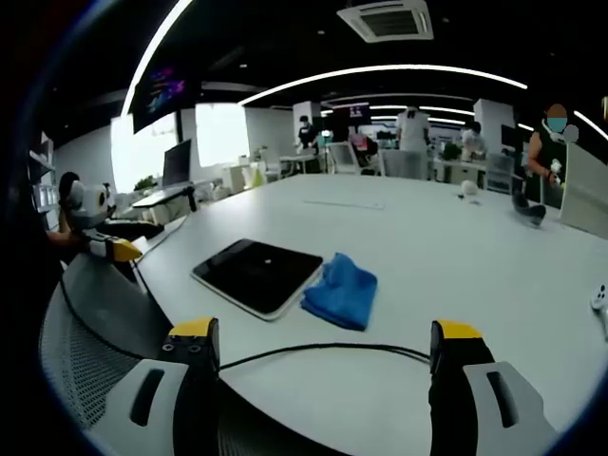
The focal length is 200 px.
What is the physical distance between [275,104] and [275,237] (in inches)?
257.36

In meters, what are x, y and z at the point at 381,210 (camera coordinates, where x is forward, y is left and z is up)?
(0.587, -0.196, 0.069)

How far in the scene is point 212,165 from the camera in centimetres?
443.0

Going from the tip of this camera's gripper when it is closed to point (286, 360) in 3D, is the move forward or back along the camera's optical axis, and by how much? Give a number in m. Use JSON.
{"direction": "forward", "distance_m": 0.057}

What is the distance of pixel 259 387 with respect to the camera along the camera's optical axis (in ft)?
0.500

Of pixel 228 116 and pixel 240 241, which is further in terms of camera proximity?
pixel 228 116

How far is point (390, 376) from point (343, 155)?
243.1cm

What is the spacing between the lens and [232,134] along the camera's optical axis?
4682 mm

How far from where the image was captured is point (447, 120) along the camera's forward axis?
4.314 meters

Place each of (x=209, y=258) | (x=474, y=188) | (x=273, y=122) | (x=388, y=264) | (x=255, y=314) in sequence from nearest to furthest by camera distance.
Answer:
(x=255, y=314), (x=388, y=264), (x=209, y=258), (x=474, y=188), (x=273, y=122)

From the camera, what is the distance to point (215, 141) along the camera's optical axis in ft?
14.262

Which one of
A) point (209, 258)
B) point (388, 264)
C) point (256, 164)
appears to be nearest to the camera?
point (388, 264)

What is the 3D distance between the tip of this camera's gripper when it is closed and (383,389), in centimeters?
10.9

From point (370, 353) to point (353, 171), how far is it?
233.4 centimetres

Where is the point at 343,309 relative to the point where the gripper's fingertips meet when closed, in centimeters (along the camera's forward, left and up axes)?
(10.5, -2.1, -3.8)

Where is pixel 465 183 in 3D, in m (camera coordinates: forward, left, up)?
(0.739, -0.706, 0.233)

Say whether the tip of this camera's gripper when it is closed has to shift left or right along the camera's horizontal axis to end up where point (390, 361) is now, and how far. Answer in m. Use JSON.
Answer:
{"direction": "right", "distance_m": 0.067}

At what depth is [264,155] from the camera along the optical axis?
3.739 metres

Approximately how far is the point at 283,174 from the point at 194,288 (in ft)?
12.495

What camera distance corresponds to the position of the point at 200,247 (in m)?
0.451

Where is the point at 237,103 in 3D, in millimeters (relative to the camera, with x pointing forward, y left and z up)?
(4526, 2252, 3708)

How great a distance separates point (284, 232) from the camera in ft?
1.616

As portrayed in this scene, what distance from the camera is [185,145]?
31.51 inches

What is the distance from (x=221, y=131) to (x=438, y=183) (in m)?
5.344

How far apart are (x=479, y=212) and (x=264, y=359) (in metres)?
0.736

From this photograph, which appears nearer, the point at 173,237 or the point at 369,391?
the point at 369,391

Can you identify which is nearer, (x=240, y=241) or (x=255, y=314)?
(x=255, y=314)
